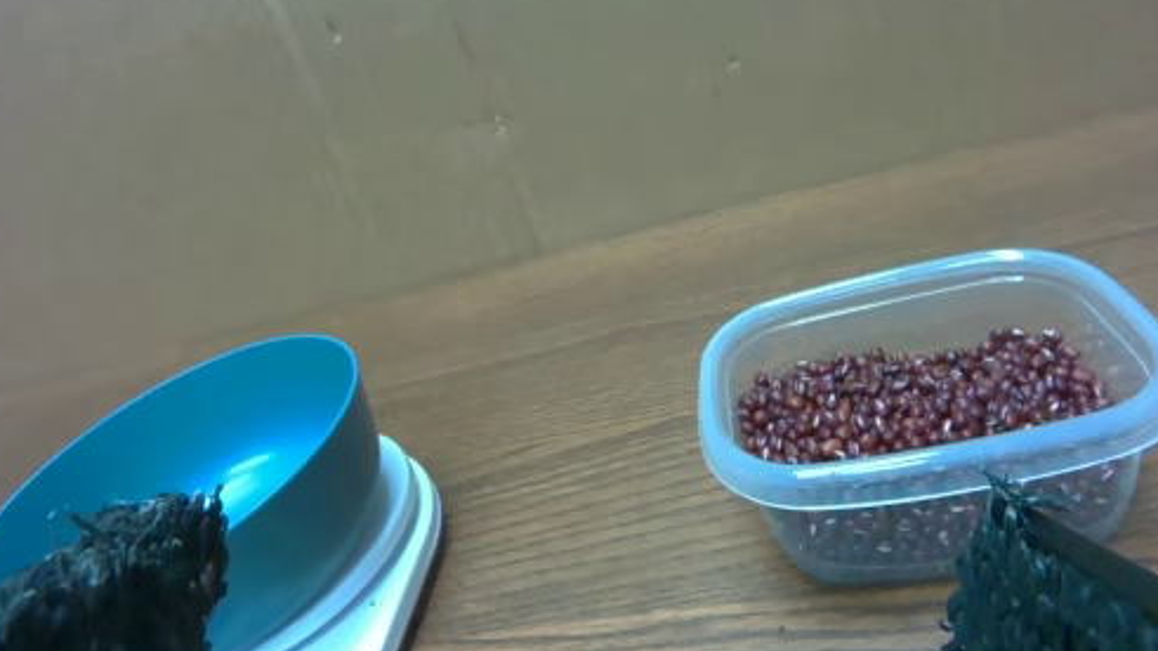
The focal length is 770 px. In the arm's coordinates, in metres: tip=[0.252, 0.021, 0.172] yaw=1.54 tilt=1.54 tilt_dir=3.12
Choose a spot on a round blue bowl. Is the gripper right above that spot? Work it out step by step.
Round blue bowl: at (255, 430)
Spot straight below the gripper: below the picture
Offset right in the picture ≈ -0.236 m
Offset up in the picture ≈ 0.250 m
Picture right, in the arm's axes = (cos(yaw), sin(yaw)) = (cos(1.54), sin(1.54)) = (0.031, 1.000)
Picture up, in the arm's axes = (-sin(yaw), cos(yaw)) = (-1.000, 0.031)
Move = offset right · picture right + offset up · picture up = -0.236 · (0.031, 1.000) + 0.250 · (-1.000, 0.031) = (-0.257, -0.228) m
Goal = tip + move = (0.252, 0.021) + (-0.257, -0.228) = (-0.005, -0.207) m
Distance to move = √((-0.257)² + (-0.228)²) = 0.344 m
Lined up (within 0.02 m)? 0.344 ≥ 0.02, so no
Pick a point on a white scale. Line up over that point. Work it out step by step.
White scale: at (338, 642)
Spot straight below the gripper: below the picture
Offset right in the picture ≈ -0.167 m
Offset up in the picture ≈ 0.138 m
Picture right, in the arm's axes = (cos(yaw), sin(yaw)) = (cos(1.54), sin(1.54)) = (0.031, 1.000)
Picture up, in the arm's axes = (-sin(yaw), cos(yaw)) = (-1.000, 0.031)
Move = offset right · picture right + offset up · picture up = -0.167 · (0.031, 1.000) + 0.138 · (-1.000, 0.031) = (-0.143, -0.163) m
Goal = tip + move = (0.252, 0.021) + (-0.143, -0.163) = (0.109, -0.142) m
Distance to move = √((-0.143)² + (-0.163)²) = 0.217 m
Already lined up (within 0.02 m)? 0.217 ≥ 0.02, so no
